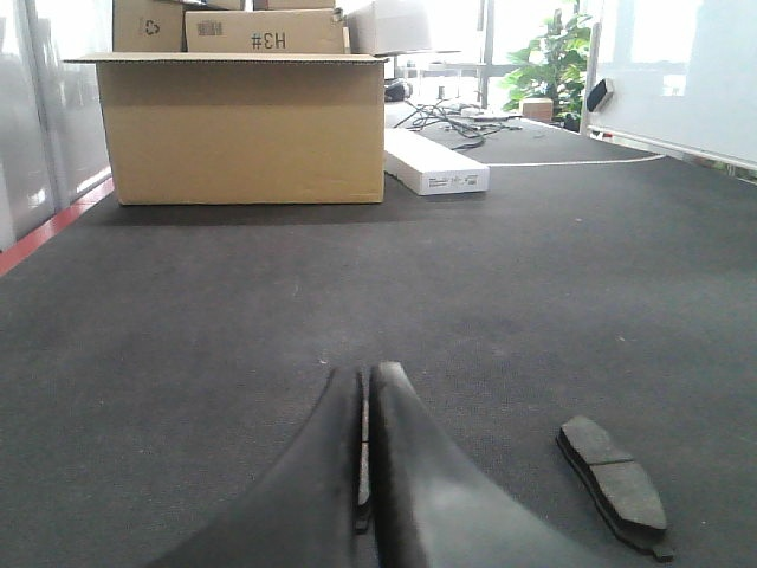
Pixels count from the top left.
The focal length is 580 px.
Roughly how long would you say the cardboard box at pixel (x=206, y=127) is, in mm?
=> About 449 mm
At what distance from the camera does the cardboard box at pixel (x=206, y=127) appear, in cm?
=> About 95.9 cm
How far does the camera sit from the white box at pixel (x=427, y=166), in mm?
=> About 1114 mm
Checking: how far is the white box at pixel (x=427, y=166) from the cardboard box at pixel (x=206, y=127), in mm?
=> About 412 mm
